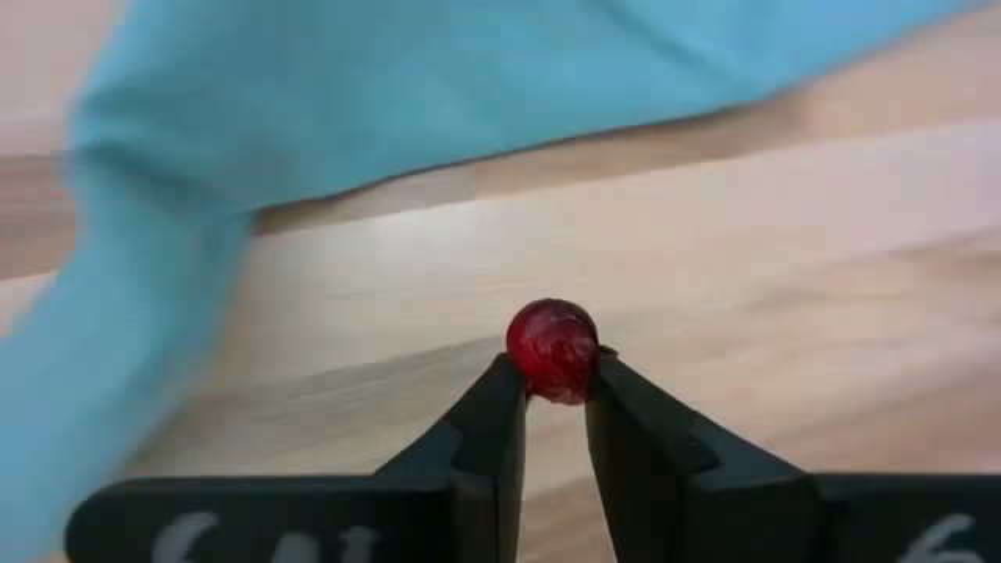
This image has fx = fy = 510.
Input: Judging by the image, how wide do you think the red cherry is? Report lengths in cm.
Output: 1.8 cm
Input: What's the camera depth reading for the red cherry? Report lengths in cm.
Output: 9.7 cm
